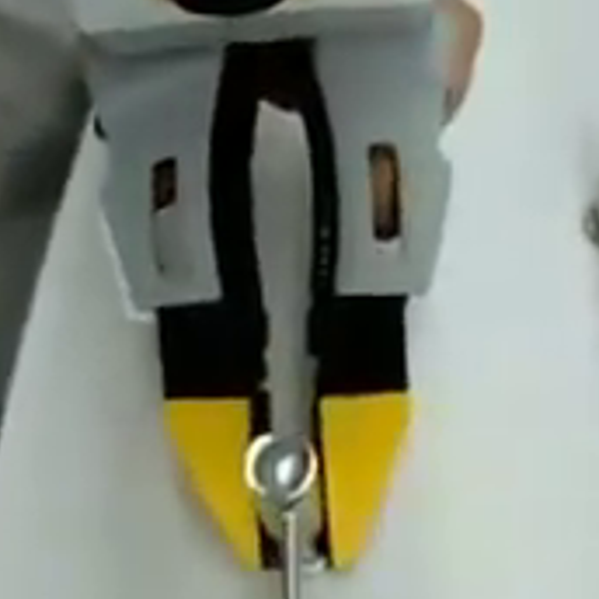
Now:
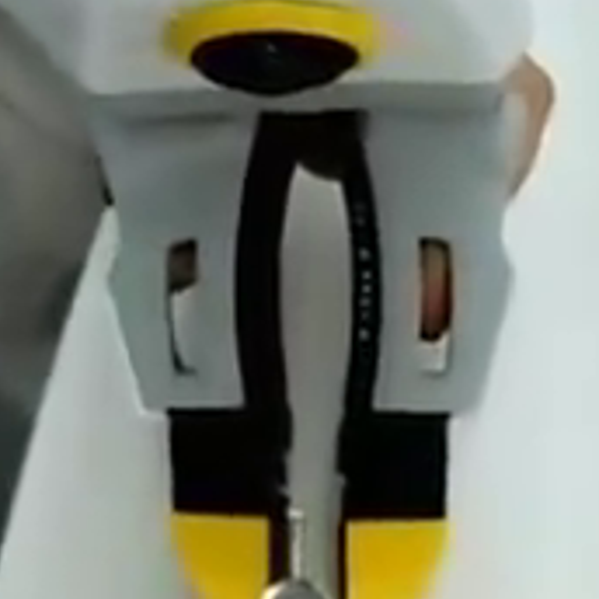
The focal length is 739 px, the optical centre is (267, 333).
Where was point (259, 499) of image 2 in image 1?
[242, 386]
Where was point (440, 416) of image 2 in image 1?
[398, 297]
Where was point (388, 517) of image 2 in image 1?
[357, 392]
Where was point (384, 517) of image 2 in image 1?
[354, 392]
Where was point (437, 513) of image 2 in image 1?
[400, 386]
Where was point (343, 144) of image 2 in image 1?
[290, 72]
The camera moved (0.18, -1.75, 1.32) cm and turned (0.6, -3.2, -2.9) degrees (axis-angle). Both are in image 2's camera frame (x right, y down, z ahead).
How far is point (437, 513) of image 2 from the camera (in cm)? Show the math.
Match in image 1: (400, 386)
Lens distortion: too large to triangulate
Depth by eye ≈ 14.0 cm
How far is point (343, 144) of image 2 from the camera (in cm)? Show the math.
Match in image 1: (290, 72)
Lens distortion: too large to triangulate
Depth by eye ≈ 13.9 cm
